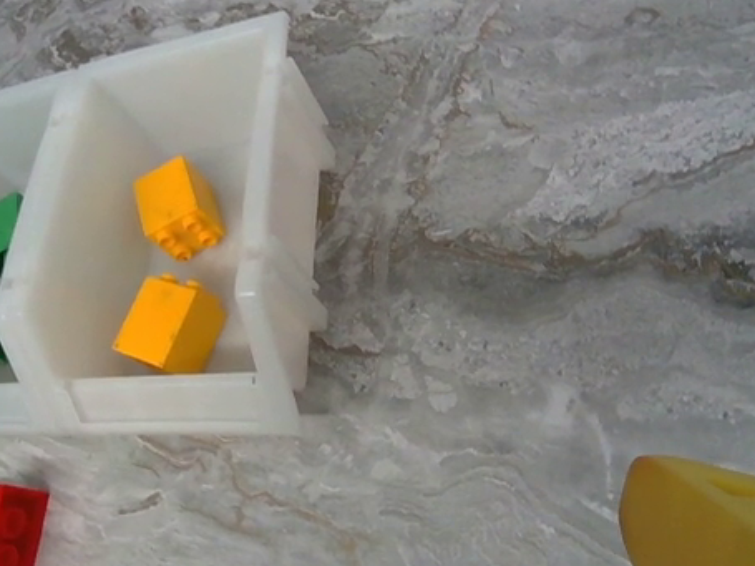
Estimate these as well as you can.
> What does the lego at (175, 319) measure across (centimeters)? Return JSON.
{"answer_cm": 4.2}
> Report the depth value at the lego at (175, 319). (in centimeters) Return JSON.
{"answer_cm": 29.6}
